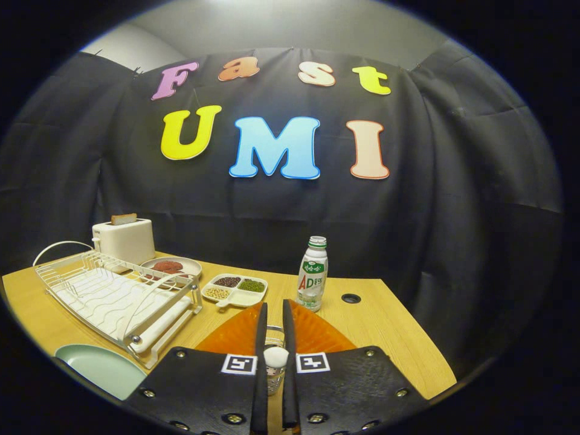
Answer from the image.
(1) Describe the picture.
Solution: A gripper reaches over a wooden table holding a dish rack, a toaster with bread, a bottle, and plates of food, with colorful letters on a black backdrop behind.
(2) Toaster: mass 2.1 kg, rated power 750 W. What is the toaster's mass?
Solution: 2.1 kg
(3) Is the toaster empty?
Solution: No, there is bread sticking out of it.
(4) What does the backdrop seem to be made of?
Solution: It seems to be made of black fabric.
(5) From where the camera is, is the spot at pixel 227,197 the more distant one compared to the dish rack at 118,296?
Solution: yep
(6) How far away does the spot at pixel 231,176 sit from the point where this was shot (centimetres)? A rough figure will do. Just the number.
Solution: 74
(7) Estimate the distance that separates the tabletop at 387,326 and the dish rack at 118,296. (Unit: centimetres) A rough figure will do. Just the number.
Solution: 61
